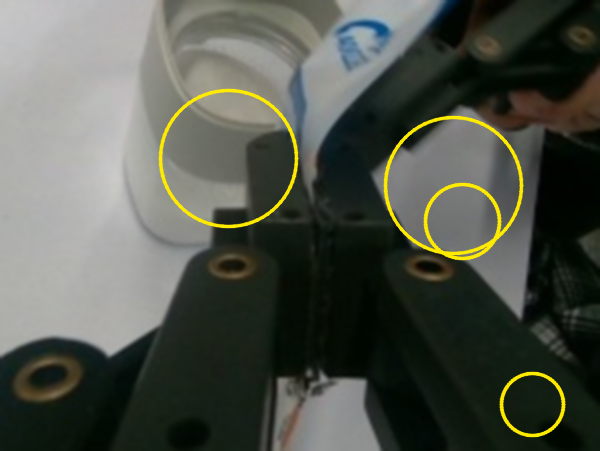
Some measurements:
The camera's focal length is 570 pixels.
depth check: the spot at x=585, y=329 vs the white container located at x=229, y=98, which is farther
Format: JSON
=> {"estimate": "spot at x=585, y=329"}
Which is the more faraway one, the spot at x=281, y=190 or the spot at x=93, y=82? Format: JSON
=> {"estimate": "spot at x=93, y=82"}
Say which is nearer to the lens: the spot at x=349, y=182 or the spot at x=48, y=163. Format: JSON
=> {"estimate": "spot at x=349, y=182"}
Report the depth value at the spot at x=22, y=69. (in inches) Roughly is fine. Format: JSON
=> {"estimate_in": 11}
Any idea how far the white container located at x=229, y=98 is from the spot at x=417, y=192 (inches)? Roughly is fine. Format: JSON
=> {"estimate_in": 6}
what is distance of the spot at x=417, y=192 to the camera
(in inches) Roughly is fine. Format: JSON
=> {"estimate_in": 13}
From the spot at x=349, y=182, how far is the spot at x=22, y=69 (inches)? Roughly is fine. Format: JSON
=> {"estimate_in": 9}
